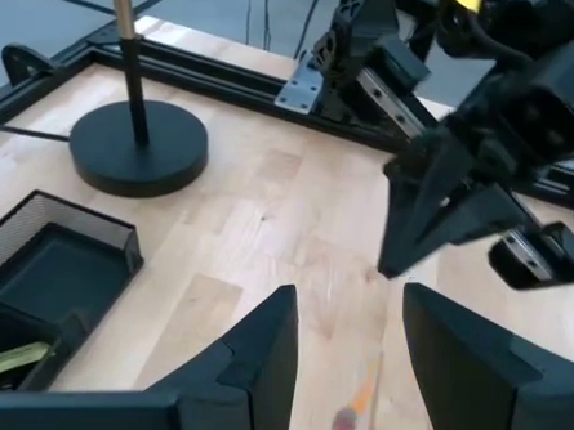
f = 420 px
depth at the spot at pixel (298, 283):
41.4 cm
lens-to-spot at pixel (374, 155) distance:
57.4 cm
the spot at pixel (47, 283) distance from lens:
37.7 cm
measured depth of the spot at pixel (418, 358):
9.1 cm
